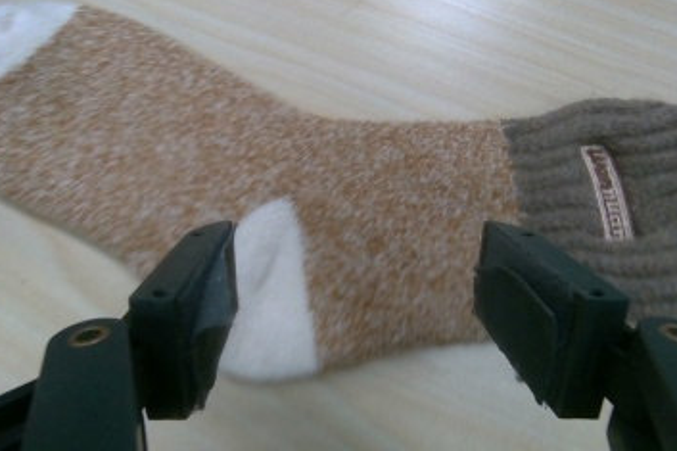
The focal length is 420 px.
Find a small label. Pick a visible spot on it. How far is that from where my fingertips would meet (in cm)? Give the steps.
Where the fingertips would meet: pixel (352, 244), depth ≈ 11.2 cm
Small label: pixel (606, 192), depth ≈ 16.6 cm
Ahead = object depth - fingertip depth = 16.6 - 11.2 = 5.4 cm
Right of the fingertips ≈ 10.6 cm
Down from the fingertips ≈ -1.8 cm
Distance = √(ahead² + right² + down²) = √(5.4² + 10.6² + (-1.8)²) = 12.0 cm
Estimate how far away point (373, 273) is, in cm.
16.0
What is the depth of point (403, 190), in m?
0.17
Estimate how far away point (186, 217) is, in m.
0.17
